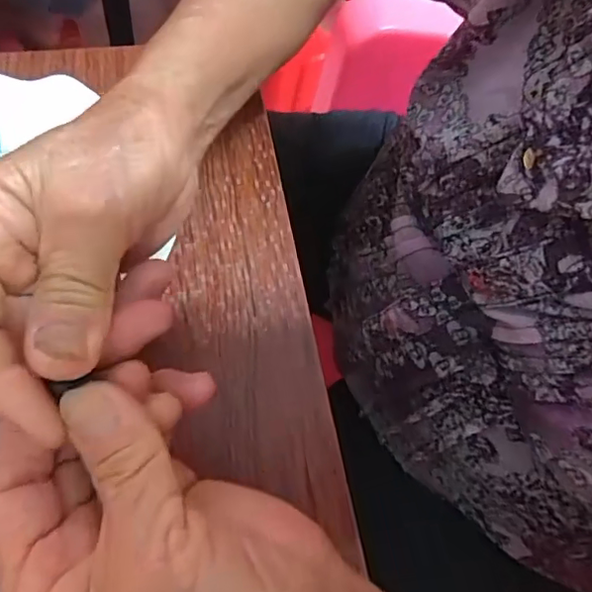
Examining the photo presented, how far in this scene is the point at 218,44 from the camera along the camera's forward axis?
0.703ft

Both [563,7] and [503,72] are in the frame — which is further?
[503,72]

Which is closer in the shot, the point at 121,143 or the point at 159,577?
the point at 159,577

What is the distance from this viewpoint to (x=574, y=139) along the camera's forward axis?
204mm

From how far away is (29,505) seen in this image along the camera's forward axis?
6.52 inches

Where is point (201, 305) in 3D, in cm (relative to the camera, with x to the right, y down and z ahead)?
(-4.9, 0.4, 28.4)

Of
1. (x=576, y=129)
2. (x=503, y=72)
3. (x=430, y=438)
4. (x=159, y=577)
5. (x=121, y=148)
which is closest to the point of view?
(x=159, y=577)

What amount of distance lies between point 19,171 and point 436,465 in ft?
0.936

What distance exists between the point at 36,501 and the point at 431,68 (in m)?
0.245

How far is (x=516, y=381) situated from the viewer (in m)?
0.268

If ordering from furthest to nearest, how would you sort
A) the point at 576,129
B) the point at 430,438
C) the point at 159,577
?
the point at 430,438 > the point at 576,129 > the point at 159,577

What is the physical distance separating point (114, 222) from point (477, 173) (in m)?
0.163

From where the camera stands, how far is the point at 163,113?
0.183 meters

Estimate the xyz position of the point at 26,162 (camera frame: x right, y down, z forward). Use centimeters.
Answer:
(-8.4, -4.1, 16.1)

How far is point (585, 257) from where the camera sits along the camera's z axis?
22.1 centimetres

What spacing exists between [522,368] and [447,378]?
0.196 ft

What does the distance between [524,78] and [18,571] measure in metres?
0.248

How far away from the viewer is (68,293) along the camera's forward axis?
0.545 ft

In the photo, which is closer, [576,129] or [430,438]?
[576,129]

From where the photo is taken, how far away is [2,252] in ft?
0.523

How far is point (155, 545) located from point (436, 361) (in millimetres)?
205

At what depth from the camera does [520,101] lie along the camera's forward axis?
0.232 meters

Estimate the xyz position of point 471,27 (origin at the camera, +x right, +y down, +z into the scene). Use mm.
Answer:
(76, -116, 231)
